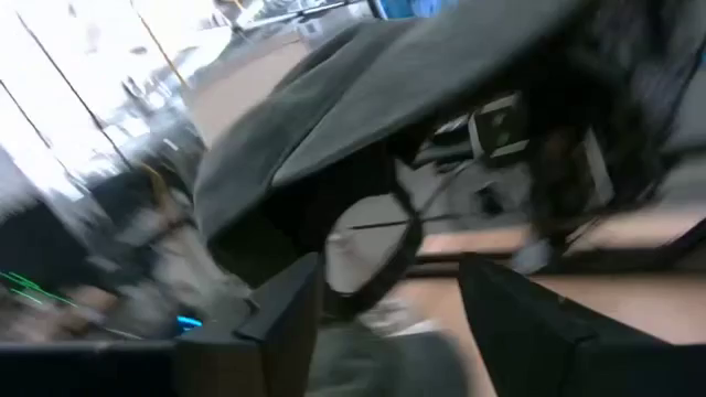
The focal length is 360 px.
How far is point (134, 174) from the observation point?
8.493 ft

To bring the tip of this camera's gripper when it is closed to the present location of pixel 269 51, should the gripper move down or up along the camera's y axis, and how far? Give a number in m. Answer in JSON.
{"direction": "up", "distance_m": 0.215}

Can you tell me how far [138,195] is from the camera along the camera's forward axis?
2611 millimetres

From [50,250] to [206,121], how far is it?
106.01 inches

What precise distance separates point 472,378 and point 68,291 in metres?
2.842

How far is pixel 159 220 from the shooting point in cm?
268.0

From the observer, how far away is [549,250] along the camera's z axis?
66.2 cm

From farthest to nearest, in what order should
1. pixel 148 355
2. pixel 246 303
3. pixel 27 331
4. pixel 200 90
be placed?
pixel 27 331 > pixel 200 90 > pixel 246 303 > pixel 148 355

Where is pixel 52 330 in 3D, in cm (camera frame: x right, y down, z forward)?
(-177.0, 74.7, 206.1)

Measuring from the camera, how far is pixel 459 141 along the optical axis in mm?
1173

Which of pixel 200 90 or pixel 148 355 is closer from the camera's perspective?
pixel 148 355

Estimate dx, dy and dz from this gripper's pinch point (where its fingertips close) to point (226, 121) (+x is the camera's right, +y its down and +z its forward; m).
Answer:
(-0.183, -0.127, 0.368)

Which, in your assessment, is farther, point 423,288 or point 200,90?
point 423,288

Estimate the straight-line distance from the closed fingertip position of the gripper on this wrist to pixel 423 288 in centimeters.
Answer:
73.0

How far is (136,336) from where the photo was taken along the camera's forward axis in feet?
7.309

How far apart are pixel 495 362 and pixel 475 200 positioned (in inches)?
82.82

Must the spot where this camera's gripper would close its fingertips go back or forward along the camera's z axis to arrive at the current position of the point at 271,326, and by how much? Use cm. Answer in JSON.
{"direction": "back", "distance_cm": 4.6}

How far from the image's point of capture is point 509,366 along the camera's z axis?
0.078m

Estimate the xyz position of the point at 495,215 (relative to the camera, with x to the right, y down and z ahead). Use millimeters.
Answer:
(805, 77, 2053)

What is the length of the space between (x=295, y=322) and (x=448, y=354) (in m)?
0.356

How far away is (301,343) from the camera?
3.19 inches

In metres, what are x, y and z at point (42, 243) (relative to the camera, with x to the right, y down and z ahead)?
(-2.104, 0.275, 2.371)

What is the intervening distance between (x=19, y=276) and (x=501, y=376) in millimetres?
3068

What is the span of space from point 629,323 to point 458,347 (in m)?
0.303

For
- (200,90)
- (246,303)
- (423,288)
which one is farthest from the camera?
(423,288)

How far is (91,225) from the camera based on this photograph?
255.3 cm

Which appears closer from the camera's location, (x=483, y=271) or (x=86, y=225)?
(x=483, y=271)
